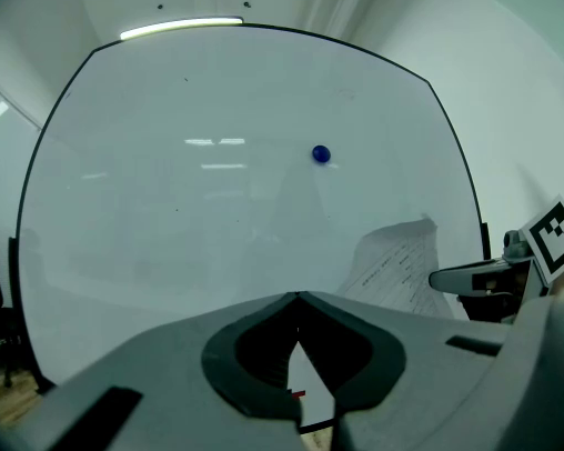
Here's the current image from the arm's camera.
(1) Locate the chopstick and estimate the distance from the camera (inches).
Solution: This image doesn't seem to have a chopstick in it.
(2) Compute the depth of the blue magnet in camera coordinates. (in inches)
Solution: About 9.2 inches.
